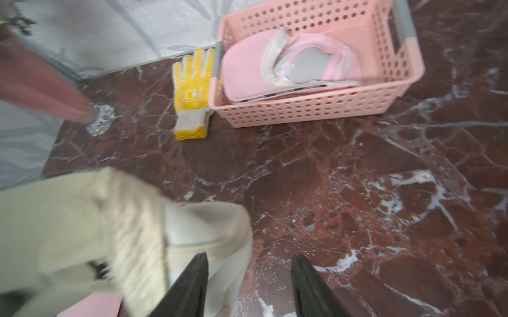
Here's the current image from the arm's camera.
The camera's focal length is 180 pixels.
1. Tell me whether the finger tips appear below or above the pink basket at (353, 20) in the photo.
below
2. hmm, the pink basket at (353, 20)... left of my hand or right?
right
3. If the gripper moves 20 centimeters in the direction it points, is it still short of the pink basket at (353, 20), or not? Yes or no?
yes
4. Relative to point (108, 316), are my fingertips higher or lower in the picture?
higher
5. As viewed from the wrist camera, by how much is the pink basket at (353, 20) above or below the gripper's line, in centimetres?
up: 15.9 centimeters
